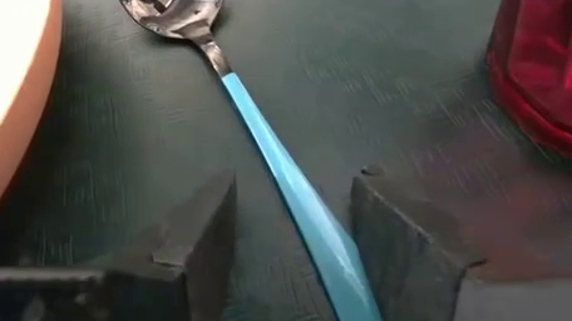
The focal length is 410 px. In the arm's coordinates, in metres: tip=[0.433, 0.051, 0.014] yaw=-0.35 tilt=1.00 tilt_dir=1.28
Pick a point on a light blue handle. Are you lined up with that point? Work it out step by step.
Light blue handle: pixel (326, 240)
Where the gripper would land if lowered straight down: (295, 191)
Gap right in the image: about 0.007 m
Gap up in the image: about -0.013 m
Image right, in the arm's axes = (cos(yaw), sin(yaw)) = (cos(-0.35), sin(-0.35)) = (0.939, -0.343)
Image up, in the arm's axes = (-sin(yaw), cos(yaw)) = (0.343, 0.939)
Move = gap right * image right + gap up * image up = 0.007 * (0.939, -0.343) + (-0.013) * (0.343, 0.939) = (0.002, -0.015) m
Goal = tip + move = (0.433, 0.051) + (0.002, -0.015) = (0.435, 0.036) m
Length of the move = sqrt(0.002^2 + (-0.015)^2) = 0.015 m
Lined up (within 0.02 m)? 0.015 < 0.02, so yes
